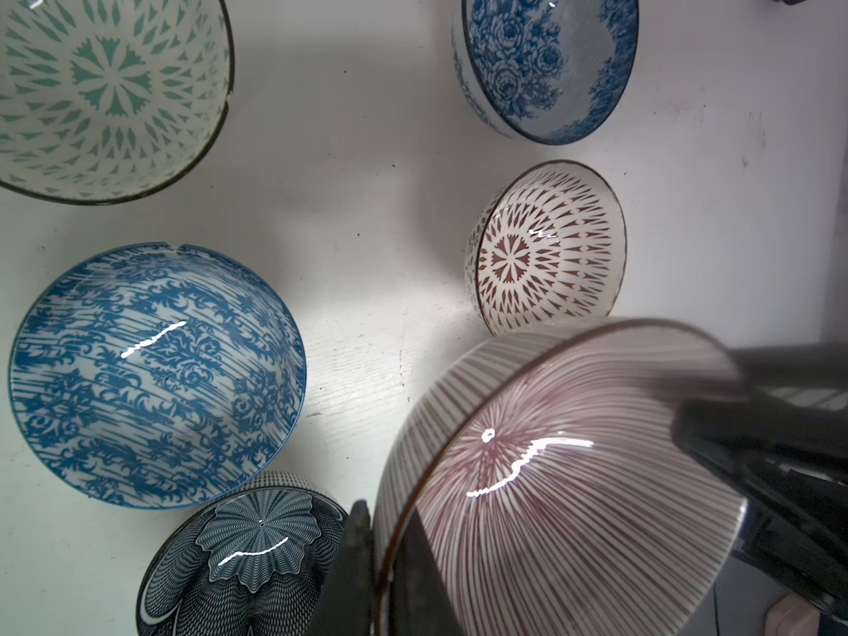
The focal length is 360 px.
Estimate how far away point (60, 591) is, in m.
0.214
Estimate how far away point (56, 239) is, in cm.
18.5
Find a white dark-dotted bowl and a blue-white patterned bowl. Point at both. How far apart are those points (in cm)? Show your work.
White dark-dotted bowl: at (547, 241), depth ≈ 25.7 cm
Blue-white patterned bowl: at (158, 361), depth ≈ 20.1 cm
Offset in the image plane ≈ 25.5 cm
Depth offset = 25.7 - 20.1 = 5.6 cm
Straight-line distance = √(offset in the image plane² + depth offset²) = √(25.5² + 5.6²) = 26.1 cm
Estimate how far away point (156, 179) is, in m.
0.148
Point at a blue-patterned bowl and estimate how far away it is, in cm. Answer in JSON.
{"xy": [544, 56], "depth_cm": 24.0}
